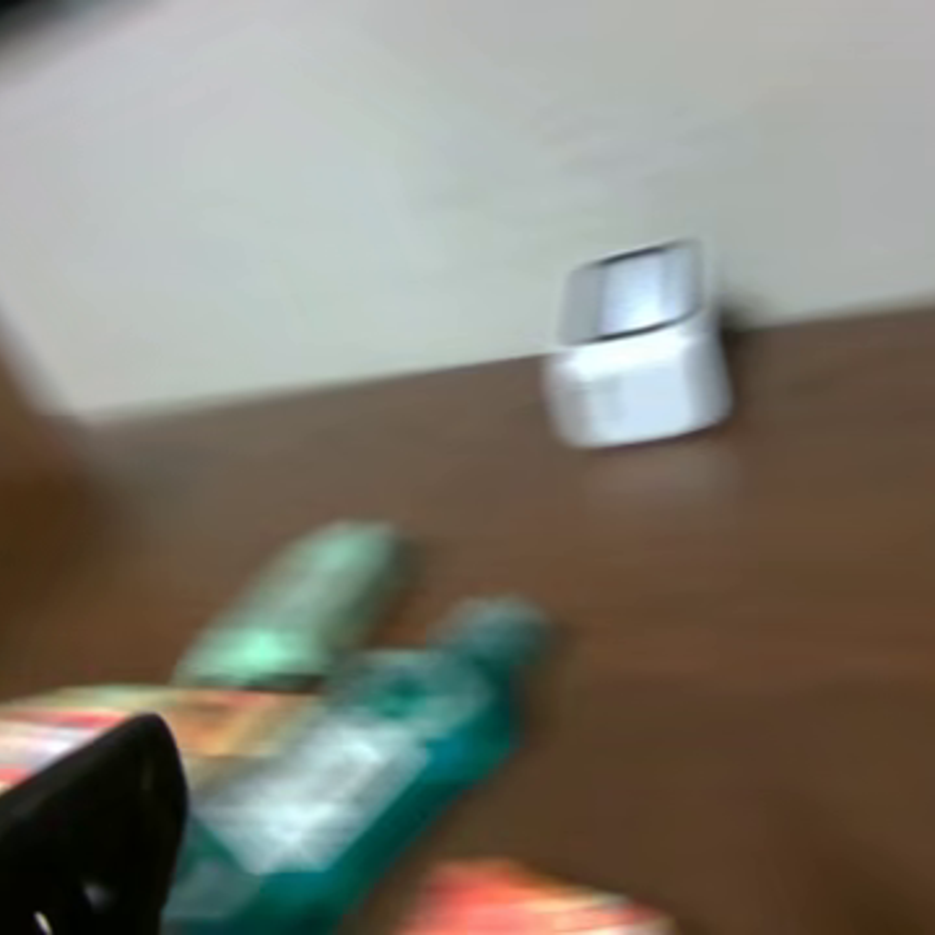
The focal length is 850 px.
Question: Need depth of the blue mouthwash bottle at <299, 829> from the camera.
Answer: about 29.3 cm

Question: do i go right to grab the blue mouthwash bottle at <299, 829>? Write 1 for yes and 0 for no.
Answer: 0

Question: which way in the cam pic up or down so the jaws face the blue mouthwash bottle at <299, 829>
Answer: down

